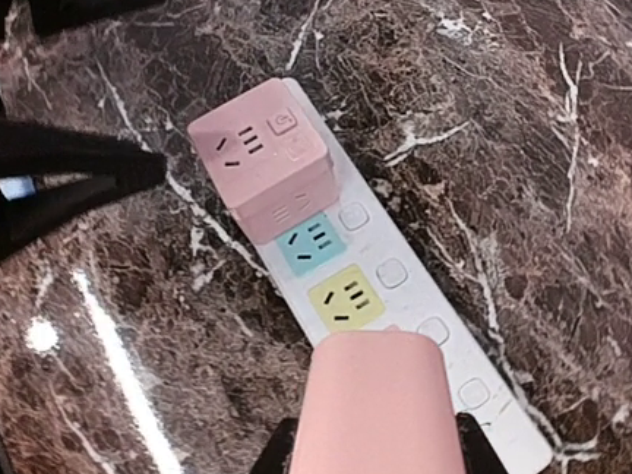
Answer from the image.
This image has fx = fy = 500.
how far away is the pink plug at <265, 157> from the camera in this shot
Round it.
25 centimetres

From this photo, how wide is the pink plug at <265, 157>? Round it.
6 centimetres

